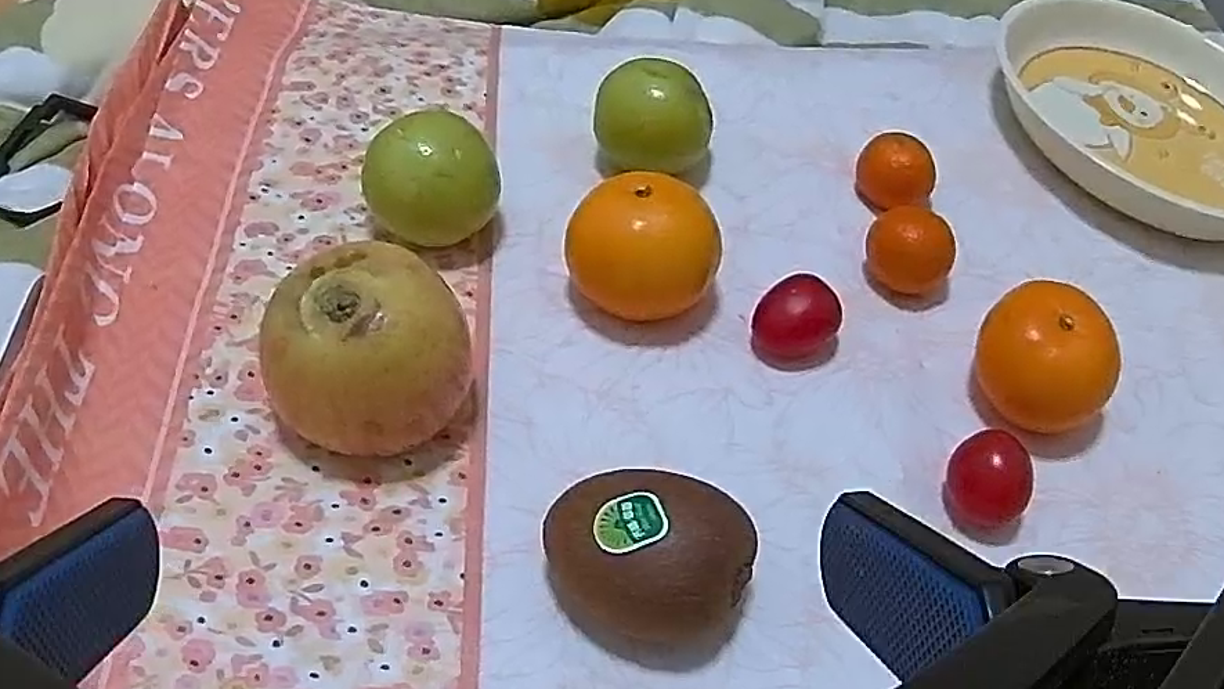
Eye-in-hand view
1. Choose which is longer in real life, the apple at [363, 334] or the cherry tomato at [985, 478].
apple
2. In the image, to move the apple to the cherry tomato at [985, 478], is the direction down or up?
down
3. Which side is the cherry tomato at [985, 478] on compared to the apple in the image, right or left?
right
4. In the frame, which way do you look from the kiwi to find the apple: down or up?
up
